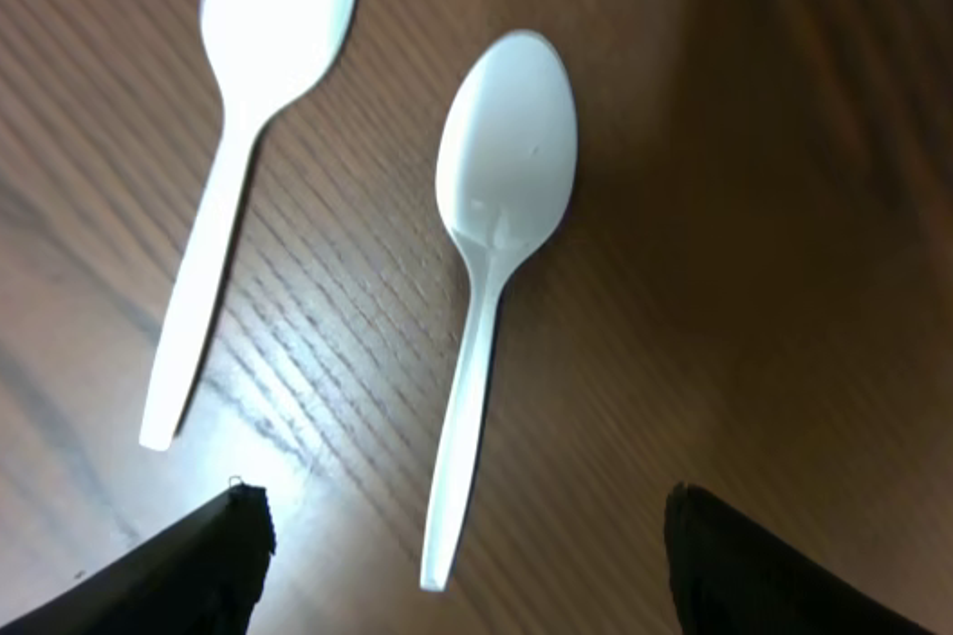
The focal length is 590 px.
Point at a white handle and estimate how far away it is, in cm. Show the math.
Location: (206, 253)
Endpoints: (150, 448), (243, 130)
Span in the image = √((243 - 150)² + (448 - 130)²) = 331 px
Real span ≈ 10.3 cm
Distance from the camera = focal length · real span / span in the image = 590 · 10.3 / 331 = 18.4 cm
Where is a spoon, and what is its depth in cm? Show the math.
Location: (506, 163)
Endpoints: (460, 536), (523, 31)
Span in the image = √((523 - 460)² + (536 - 31)²) = 509 px
Real span ≈ 15.3 cm
Distance from the camera = focal length · real span / span in the image = 590 · 15.3 / 509 = 17.7 cm
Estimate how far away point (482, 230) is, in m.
0.166
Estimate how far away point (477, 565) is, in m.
0.193
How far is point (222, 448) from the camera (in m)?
0.185
